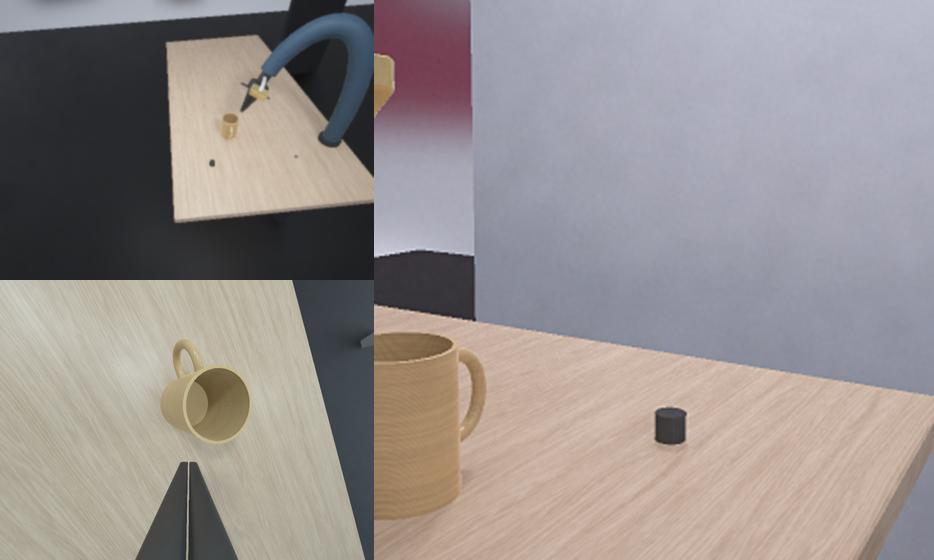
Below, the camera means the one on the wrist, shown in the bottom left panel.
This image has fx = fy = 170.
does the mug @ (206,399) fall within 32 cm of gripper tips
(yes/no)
yes
